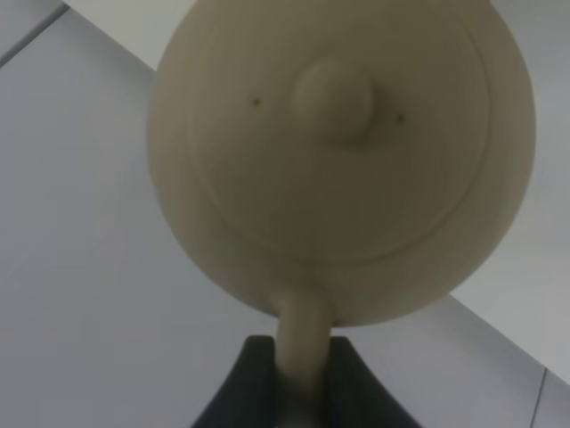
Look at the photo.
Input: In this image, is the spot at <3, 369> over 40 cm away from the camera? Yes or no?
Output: no
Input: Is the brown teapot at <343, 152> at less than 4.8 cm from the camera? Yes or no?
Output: no
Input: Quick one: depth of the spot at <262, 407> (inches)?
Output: 3.5 in
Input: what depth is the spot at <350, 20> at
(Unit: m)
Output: 0.102 m
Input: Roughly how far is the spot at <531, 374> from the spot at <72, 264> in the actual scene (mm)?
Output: 305 mm
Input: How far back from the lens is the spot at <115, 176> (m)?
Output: 0.303 m
